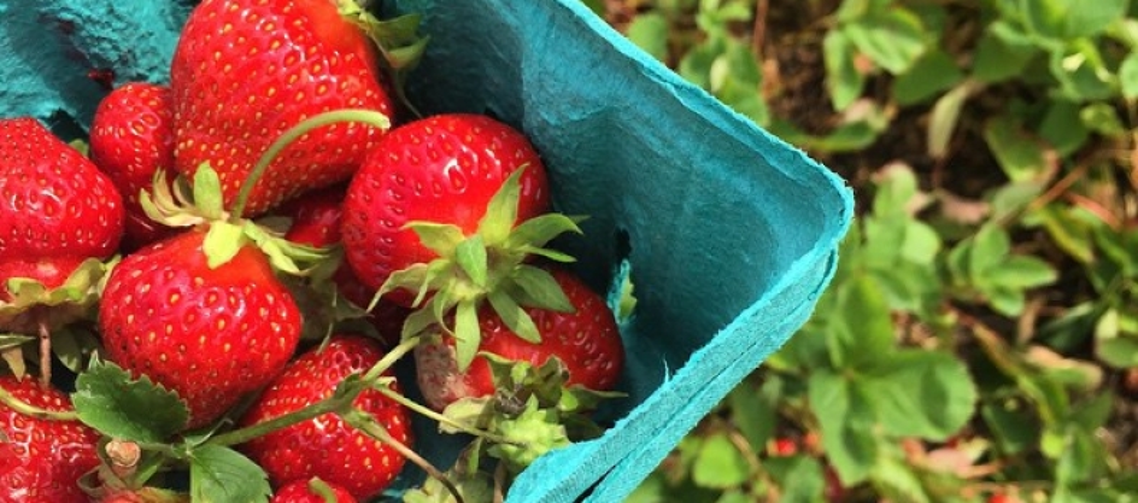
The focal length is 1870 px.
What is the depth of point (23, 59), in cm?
32.0
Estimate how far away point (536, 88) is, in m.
0.296
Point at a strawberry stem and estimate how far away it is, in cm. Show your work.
Pixel: (321, 405)
Edges: (207, 443), (418, 341)
Size in the image = √((418 − 207)² + (443 − 341)²) = 234 px
True size ≈ 3.5 cm
Depth = focal length × true size ÷ size in the image = 1870 × 3.5 ÷ 234 = 28.0 cm
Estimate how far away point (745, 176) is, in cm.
27.2
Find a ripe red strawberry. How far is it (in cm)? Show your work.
Pixel: (433, 190)
Edges: (344, 243), (523, 135)
Size in the image = √((523 − 344)² + (243 − 135)²) = 209 px
True size ≈ 3.3 cm
Depth = focal length × true size ÷ size in the image = 1870 × 3.3 ÷ 209 = 29.5 cm
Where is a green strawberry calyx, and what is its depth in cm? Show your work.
Pixel: (232, 219)
Edges: (165, 224), (390, 127)
Size in the image = √((390 − 165)² + (224 − 127)²) = 245 px
True size ≈ 3.8 cm
Depth = focal length × true size ÷ size in the image = 1870 × 3.8 ÷ 245 = 29.0 cm
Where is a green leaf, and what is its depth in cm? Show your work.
Pixel: (127, 404)
Edges: (75, 385), (184, 426)
Size in the image = √((184 − 75)² + (426 − 385)²) = 116 px
True size ≈ 1.7 cm
Depth = focal length × true size ÷ size in the image = 1870 × 1.7 ÷ 116 = 27.4 cm
